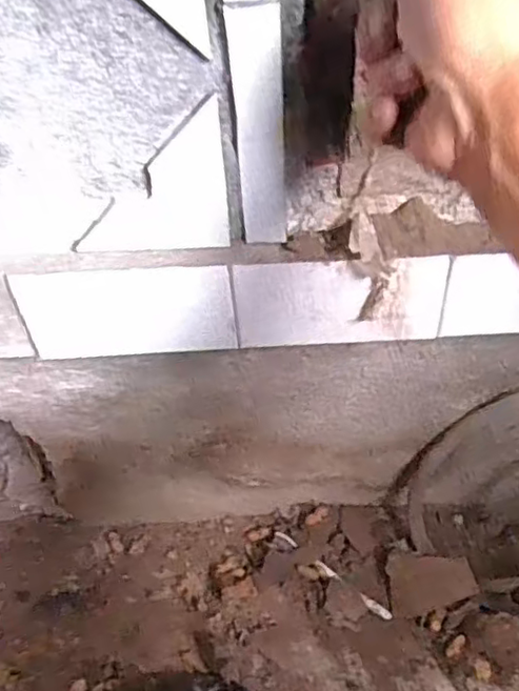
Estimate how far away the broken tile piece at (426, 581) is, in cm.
71.9
